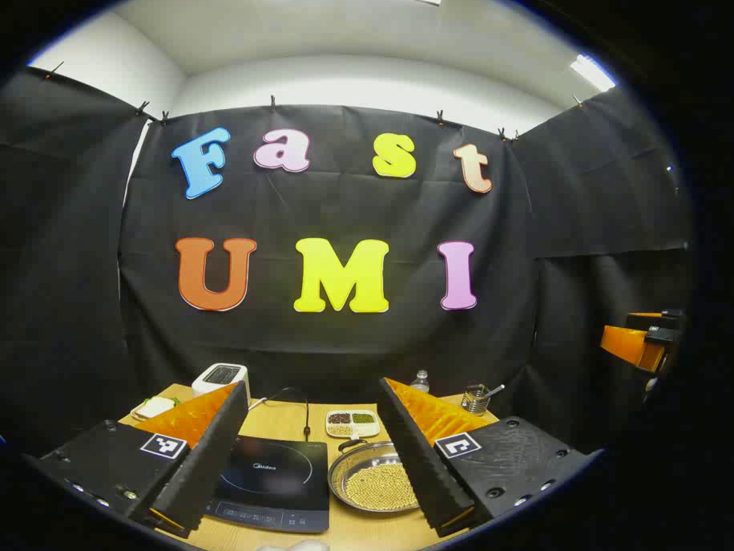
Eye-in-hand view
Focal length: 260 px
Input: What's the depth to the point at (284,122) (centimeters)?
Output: Maybe 87.3 centimeters.
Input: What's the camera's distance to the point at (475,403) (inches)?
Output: The camera is 25.7 inches from the point at (475,403).
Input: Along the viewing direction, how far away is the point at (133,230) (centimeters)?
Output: That's 68.2 centimeters.
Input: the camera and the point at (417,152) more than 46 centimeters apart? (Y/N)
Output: Y
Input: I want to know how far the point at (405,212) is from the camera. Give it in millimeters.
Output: Maybe 957 millimeters.
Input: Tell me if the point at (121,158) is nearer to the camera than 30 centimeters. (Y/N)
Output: N
